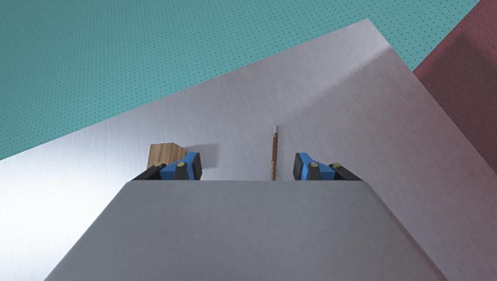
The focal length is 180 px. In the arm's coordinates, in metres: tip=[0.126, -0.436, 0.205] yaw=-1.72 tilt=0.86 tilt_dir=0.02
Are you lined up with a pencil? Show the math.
Pencil: at (274, 153)
Where the gripper would land if it went straight down: (264, 181)
Error right in the image ~ 0.017 m
Error up in the image ~ 0.038 m
Image right, in the arm's axes = (cos(yaw), sin(yaw)) = (cos(-1.72), sin(-1.72)) = (-0.149, -0.989)
Image up, in the arm's axes = (-sin(yaw), cos(yaw)) = (0.989, -0.149)
Move = error right * image right + error up * image up = 0.017 * (-0.149, -0.989) + 0.038 * (0.989, -0.149) = (0.035, -0.022) m
Goal = tip + move = (0.126, -0.436) + (0.035, -0.022) = (0.161, -0.458) m
Length of the move = sqrt(0.035**2 + (-0.022)**2) = 0.041 m
Lined up (within 0.02 m)? 0.041 >= 0.02, so no
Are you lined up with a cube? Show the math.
Cube: at (165, 153)
Where the gripper would land if it went straight down: (264, 181)
Error right in the image ~ -0.136 m
Error up in the image ~ 0.036 m
Image right, in the arm's axes = (cos(yaw), sin(yaw)) = (cos(-1.72), sin(-1.72)) = (-0.149, -0.989)
Image up, in the arm's axes = (-sin(yaw), cos(yaw)) = (0.989, -0.149)
Move = error right * image right + error up * image up = -0.136 * (-0.149, -0.989) + 0.036 * (0.989, -0.149) = (0.056, 0.129) m
Goal = tip + move = (0.126, -0.436) + (0.056, 0.129) = (0.182, -0.307) m
Length of the move = sqrt(0.056**2 + 0.129**2) = 0.141 m
Lined up (within 0.02 m)? 0.141 >= 0.02, so no
